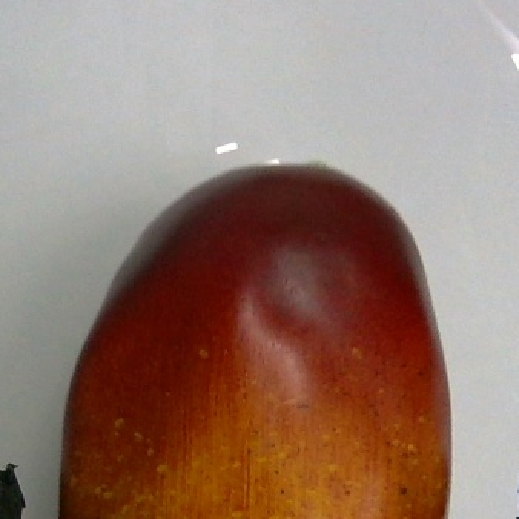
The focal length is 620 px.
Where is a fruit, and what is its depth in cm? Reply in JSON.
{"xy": [257, 461], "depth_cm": 7.4}
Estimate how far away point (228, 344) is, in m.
0.079
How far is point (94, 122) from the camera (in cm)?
14.8
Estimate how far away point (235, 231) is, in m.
0.087
